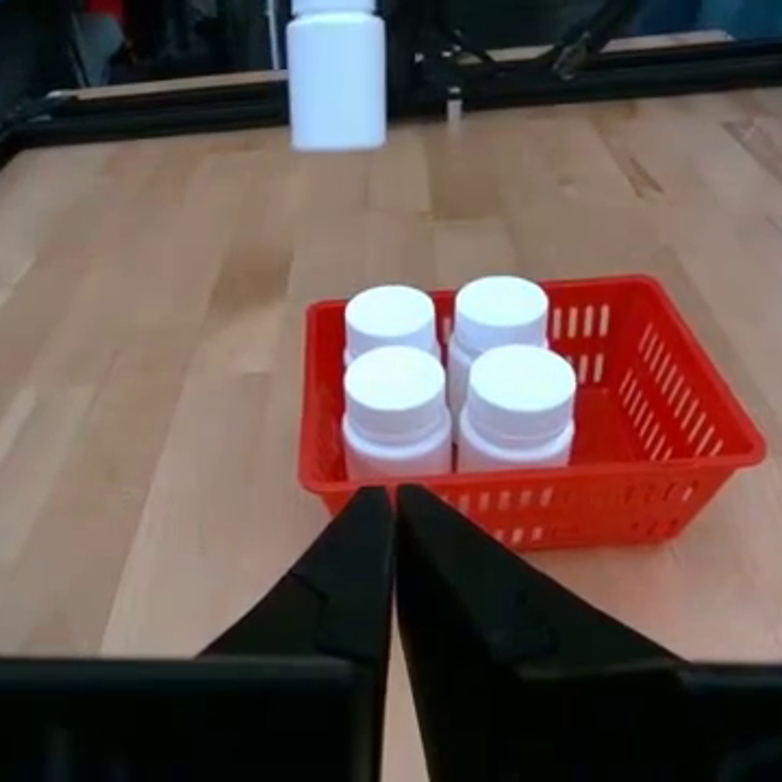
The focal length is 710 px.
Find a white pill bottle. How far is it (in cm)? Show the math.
Pixel: (337, 40)
Endpoints: (287, 76), (385, 76)
Apparent size = 385 - 287 = 98 px
Real size ~ 3.8 cm
Distance = focal length * real size / apparent size = 710 * 3.8 / 98 = 27.5 cm
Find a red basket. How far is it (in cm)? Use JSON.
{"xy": [665, 431], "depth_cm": 27.6}
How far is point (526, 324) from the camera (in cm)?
25.9
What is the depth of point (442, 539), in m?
0.084
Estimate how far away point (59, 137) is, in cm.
64.5
